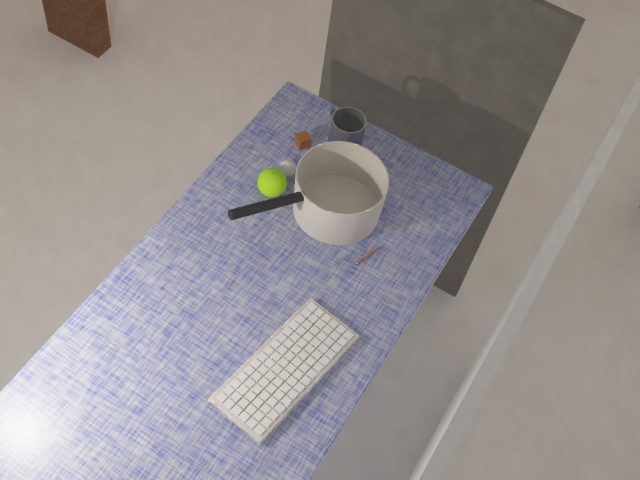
Report the point-to-point distance between the block at (x=302, y=140) and the spot at (x=18, y=419). Answer in meters. Digits only.

0.86

Report the point-to-point distance between the mug at (x=347, y=123) and the spot at (x=314, y=316). Answer in meters. Digits only.

0.51

Report the point-to-point distance between the spot at (x=248, y=390) and the pot at (x=333, y=189). Answer in meters. Digits only.

0.53

